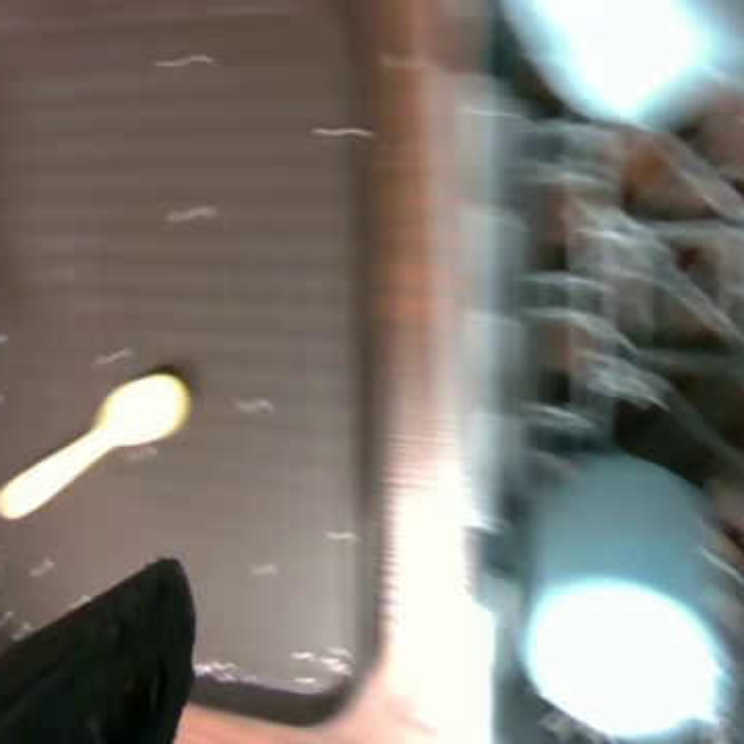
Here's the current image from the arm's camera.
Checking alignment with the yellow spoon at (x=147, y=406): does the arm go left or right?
left

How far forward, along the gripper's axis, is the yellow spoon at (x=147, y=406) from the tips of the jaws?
10.5in

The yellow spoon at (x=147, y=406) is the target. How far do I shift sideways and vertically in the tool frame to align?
left by 7.3in, down by 4.2in

